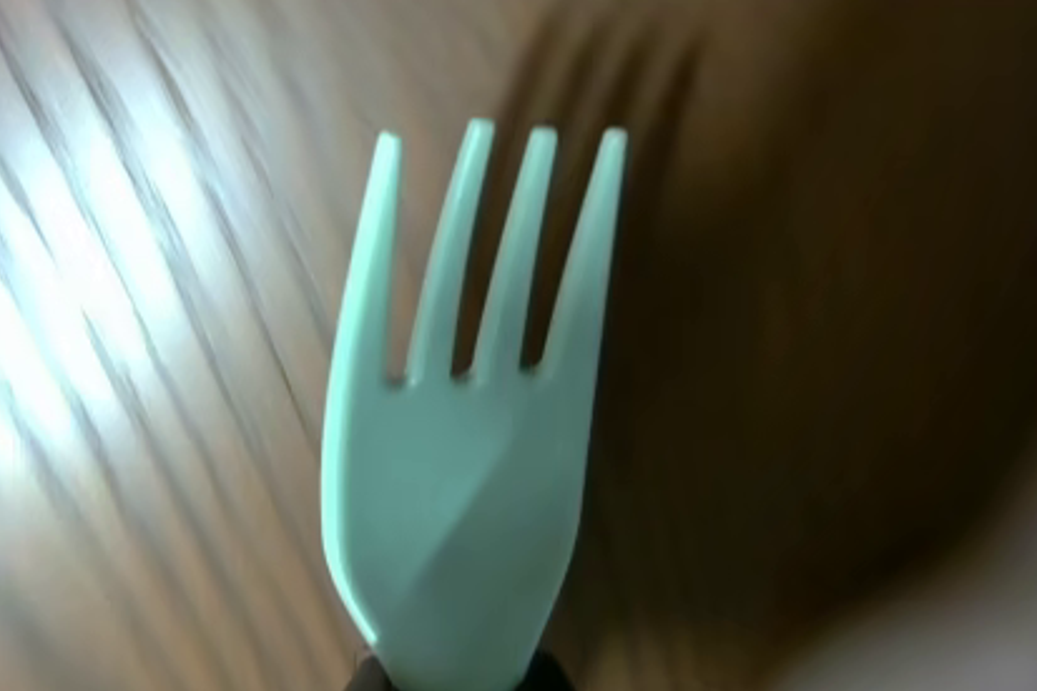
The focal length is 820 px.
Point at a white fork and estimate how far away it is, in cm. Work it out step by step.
Position in the image: (450, 451)
Opposite edges: (328, 409), (587, 442)
Size in pixels = √((587 - 328)² + (442 - 409)²) = 261 px
Physical size ≈ 2.7 cm
Depth = focal length · physical size / size in pixels = 820 · 2.7 / 261 = 8.5 cm
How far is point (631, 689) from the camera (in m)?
0.11
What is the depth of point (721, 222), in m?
0.08
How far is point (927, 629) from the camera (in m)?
0.10
